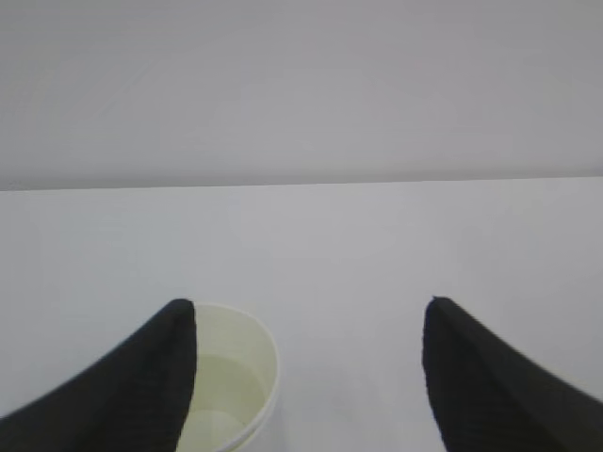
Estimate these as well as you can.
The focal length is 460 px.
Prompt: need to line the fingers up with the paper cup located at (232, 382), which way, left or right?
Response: left

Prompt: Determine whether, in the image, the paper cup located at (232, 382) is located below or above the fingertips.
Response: below

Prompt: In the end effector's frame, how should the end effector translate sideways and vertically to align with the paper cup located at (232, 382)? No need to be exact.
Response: 4 cm to the left / 8 cm down

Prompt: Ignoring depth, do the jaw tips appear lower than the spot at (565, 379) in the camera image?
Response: no

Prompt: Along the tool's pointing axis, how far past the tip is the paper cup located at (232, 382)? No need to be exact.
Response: approx. 8 cm

